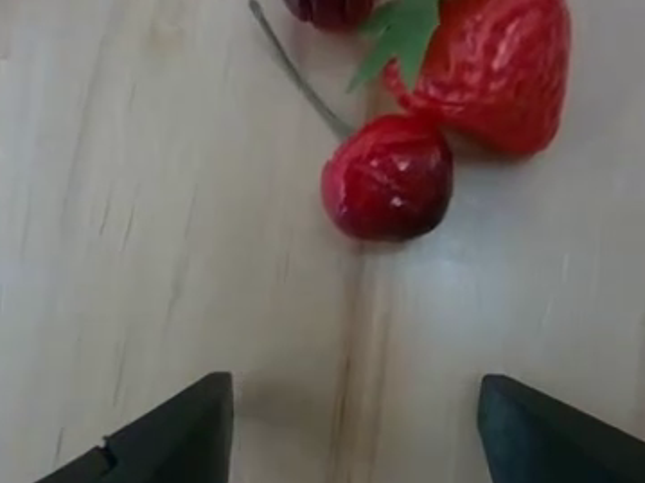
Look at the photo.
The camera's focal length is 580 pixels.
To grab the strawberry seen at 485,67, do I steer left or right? Right!
